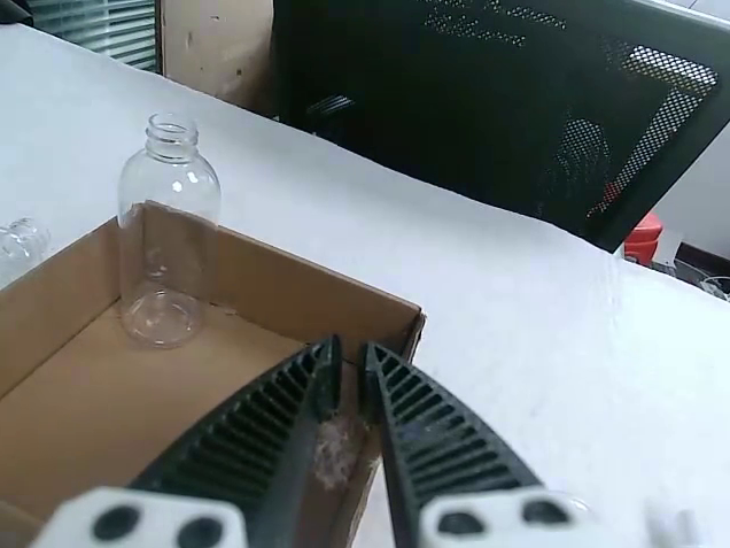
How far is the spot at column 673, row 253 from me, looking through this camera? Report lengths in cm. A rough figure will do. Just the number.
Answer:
224
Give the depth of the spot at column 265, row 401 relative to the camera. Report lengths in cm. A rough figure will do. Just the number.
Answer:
11
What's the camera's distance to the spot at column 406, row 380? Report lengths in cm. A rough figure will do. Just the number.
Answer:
12
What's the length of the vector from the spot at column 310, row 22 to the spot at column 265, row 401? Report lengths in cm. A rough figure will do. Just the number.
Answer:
57
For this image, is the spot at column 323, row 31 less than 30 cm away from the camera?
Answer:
No
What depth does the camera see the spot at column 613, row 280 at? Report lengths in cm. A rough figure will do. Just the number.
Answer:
41
